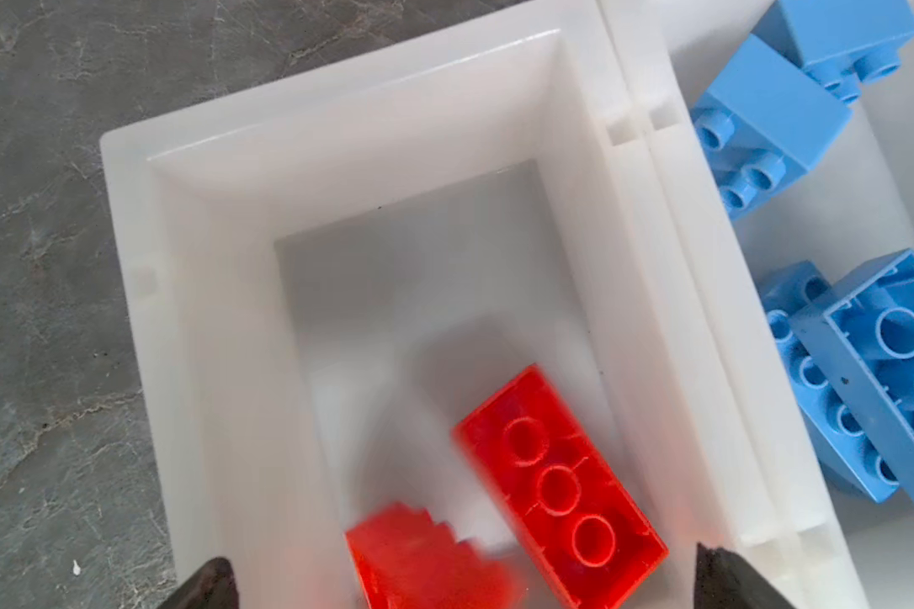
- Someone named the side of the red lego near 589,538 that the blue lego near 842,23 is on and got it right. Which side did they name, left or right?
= right
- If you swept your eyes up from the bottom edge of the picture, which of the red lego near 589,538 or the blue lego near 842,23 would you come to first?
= the red lego
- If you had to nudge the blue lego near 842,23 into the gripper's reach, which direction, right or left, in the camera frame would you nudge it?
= left
